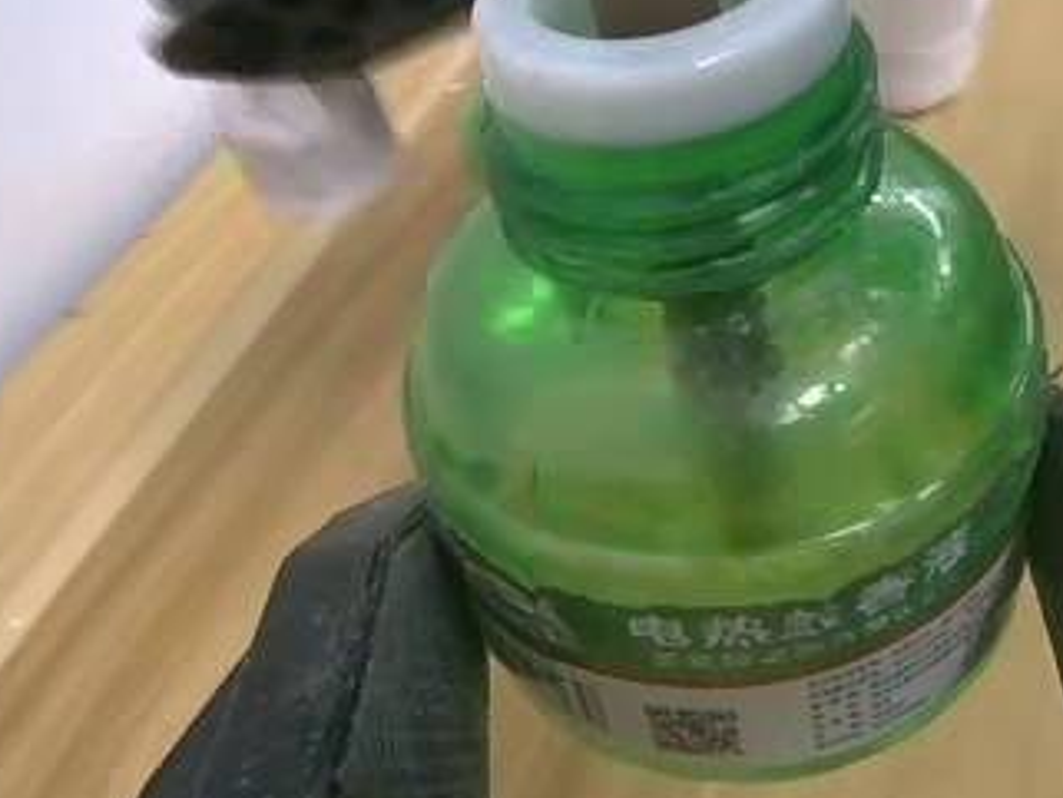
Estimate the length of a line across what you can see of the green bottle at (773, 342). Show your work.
Real size ≈ 4.1 cm
Edge pixels: (428, 289), (1046, 385)
Size in pixels = √((1046 - 428)² + (385 - 289)²) = 625 px
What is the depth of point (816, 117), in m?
0.071
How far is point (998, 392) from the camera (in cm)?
8.2
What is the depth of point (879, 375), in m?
0.078
